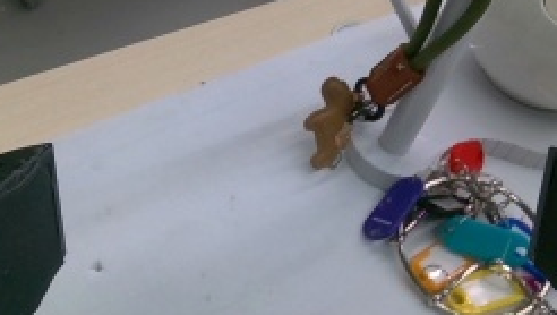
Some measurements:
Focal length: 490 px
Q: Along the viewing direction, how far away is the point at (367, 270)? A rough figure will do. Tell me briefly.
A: 28 centimetres or so.
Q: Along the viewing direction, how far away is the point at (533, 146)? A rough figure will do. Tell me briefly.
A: 34 centimetres or so.
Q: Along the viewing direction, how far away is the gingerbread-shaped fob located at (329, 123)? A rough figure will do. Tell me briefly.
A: 30 centimetres or so.
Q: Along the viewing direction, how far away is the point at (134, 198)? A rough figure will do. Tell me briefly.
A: 28 centimetres or so.
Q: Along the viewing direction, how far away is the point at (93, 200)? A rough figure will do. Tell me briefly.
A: 27 centimetres or so.
